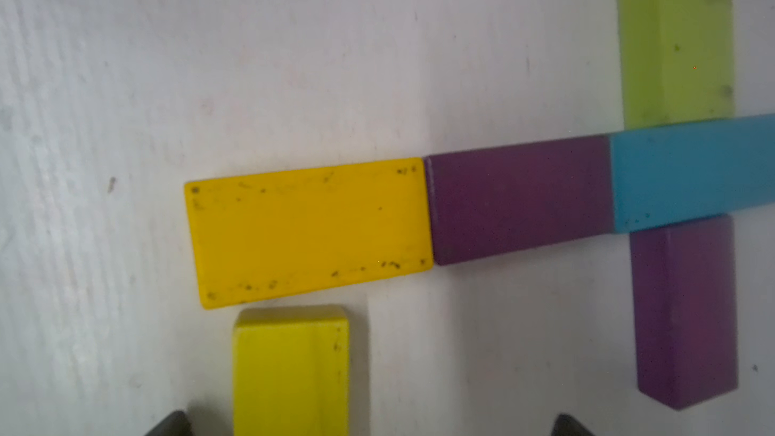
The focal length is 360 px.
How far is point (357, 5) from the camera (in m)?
0.10
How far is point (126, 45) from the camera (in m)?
0.09
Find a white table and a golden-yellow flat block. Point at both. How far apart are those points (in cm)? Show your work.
White table: at (13, 131), depth ≈ 8.3 cm
Golden-yellow flat block: at (308, 232), depth ≈ 8.8 cm
Difference across the image ≈ 7.1 cm
Depth difference = 8.8 − 8.3 = 0.5 cm
Straight-line distance = √(difference across the image² + depth difference²) = √(7.1² + 0.5²) = 7.1 cm
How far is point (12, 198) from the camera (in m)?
0.08
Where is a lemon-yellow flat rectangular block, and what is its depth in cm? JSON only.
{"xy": [291, 427], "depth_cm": 9.0}
